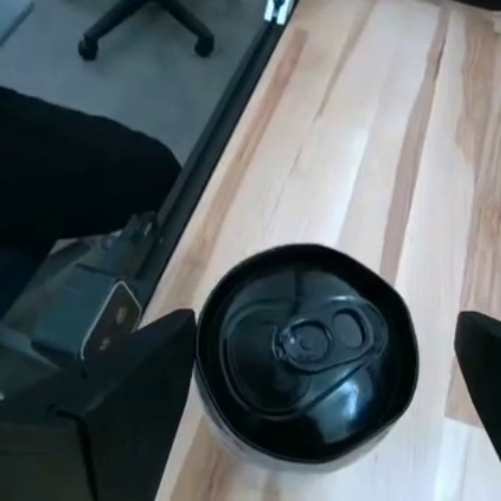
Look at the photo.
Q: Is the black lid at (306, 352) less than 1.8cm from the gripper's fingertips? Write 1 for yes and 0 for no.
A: 1
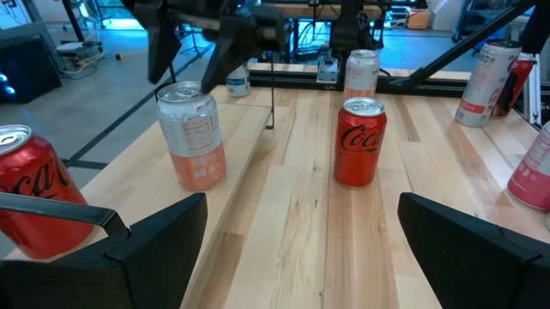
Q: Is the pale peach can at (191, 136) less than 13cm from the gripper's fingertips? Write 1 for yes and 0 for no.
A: 0
